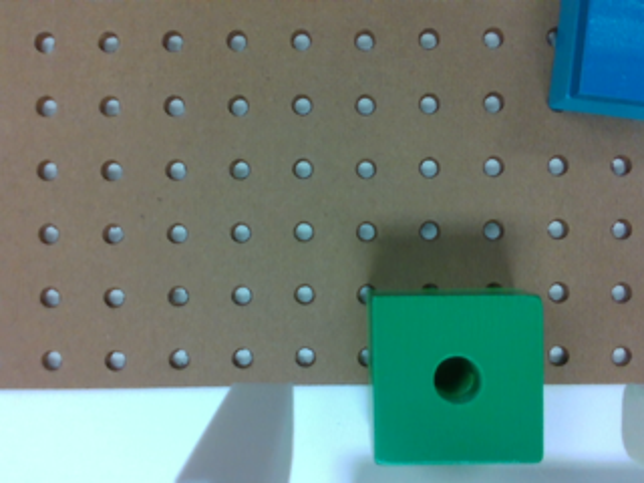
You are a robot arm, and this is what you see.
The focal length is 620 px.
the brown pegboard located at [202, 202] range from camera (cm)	24.1
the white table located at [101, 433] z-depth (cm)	24.4
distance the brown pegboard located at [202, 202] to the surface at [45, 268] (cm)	6.6
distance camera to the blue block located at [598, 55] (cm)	21.2
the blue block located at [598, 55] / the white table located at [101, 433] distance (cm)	23.0
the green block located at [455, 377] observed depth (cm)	23.0
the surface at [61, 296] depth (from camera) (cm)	24.1
